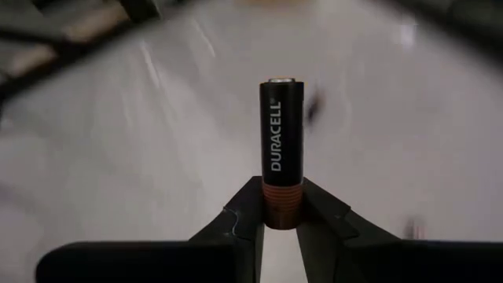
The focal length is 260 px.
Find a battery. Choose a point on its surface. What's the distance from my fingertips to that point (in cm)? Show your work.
Where the fingertips would meet: at (278, 186), depth: about 10.9 cm
Battery: at (281, 91), depth: about 7.4 cm
Ahead = object depth - fingertip depth = 7.4 - 10.9 = -3.5 cm
Right of the fingertips: about -0.2 cm
Down from the fingertips: about -3.3 cm
Distance = sqrt(ahead^2 + right^2 + down^2) = sqrt((-3.5)^2 + (-0.2)^2 + (-3.3)^2) = 4.8 cm
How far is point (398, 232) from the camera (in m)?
0.245
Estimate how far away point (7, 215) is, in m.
0.395
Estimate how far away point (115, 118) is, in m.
0.442
